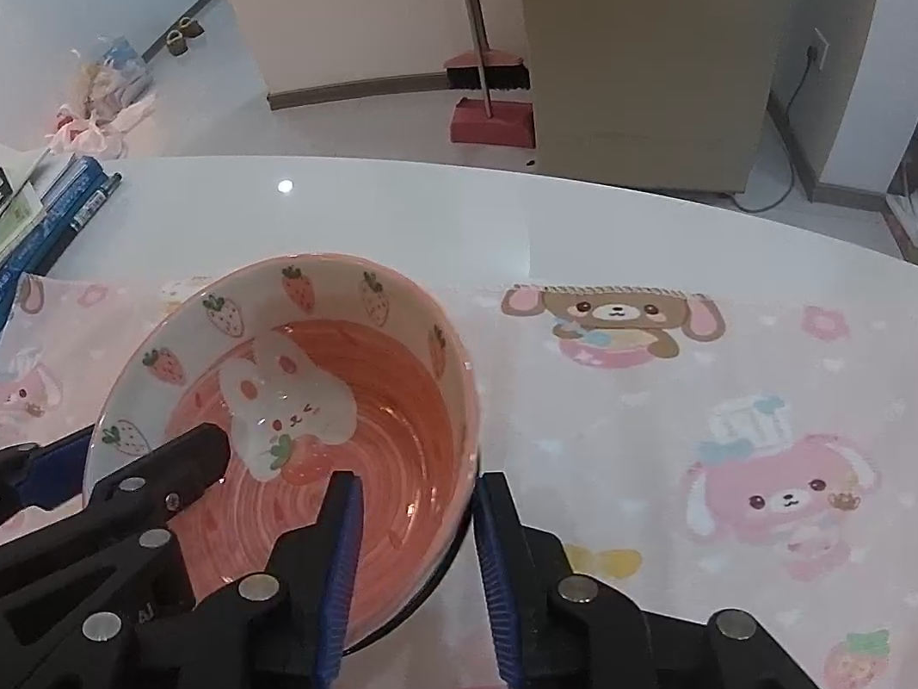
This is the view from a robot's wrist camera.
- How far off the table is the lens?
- 18.0 centimeters
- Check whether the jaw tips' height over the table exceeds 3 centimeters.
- Yes
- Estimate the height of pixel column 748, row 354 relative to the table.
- 0.0 centimeters
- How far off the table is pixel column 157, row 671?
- 11.2 centimeters
